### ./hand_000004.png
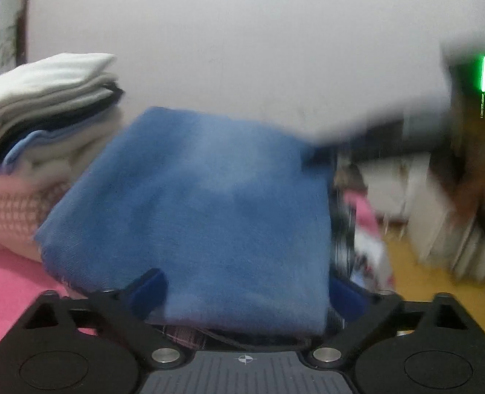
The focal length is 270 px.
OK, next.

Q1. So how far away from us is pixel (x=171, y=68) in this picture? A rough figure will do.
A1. about 1.11m

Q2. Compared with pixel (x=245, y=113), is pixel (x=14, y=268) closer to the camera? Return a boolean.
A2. true

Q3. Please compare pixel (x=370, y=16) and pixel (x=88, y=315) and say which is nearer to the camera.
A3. pixel (x=88, y=315)

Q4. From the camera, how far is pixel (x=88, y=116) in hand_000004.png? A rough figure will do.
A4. about 0.28m

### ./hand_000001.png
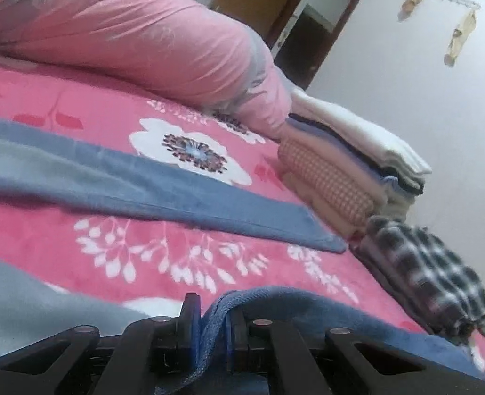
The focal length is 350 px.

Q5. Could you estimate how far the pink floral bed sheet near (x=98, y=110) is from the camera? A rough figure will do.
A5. about 0.54m

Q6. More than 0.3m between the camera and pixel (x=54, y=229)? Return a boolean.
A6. false

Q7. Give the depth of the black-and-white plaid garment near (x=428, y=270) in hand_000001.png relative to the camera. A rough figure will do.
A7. about 0.51m

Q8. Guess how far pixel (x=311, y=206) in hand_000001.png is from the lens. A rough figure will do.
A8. about 0.74m

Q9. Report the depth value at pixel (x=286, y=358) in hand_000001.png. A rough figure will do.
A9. about 0.08m

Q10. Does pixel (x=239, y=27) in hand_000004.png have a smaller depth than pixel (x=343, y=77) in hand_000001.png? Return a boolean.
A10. true

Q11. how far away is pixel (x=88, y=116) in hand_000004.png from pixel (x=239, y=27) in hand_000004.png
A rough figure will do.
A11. about 0.95m

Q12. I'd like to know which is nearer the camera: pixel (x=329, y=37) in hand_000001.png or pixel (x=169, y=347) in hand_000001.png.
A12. pixel (x=169, y=347) in hand_000001.png

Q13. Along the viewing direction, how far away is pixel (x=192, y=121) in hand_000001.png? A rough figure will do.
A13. about 0.77m

